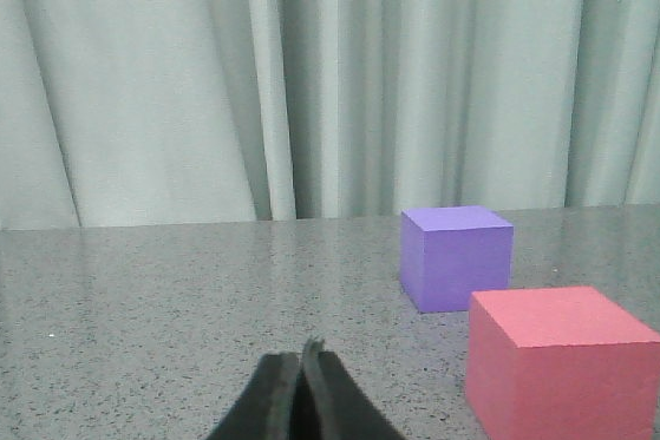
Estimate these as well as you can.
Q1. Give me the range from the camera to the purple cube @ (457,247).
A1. The camera depth at the purple cube @ (457,247) is 385 mm.

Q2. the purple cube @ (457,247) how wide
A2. Measured across, the purple cube @ (457,247) comes to 80 mm.

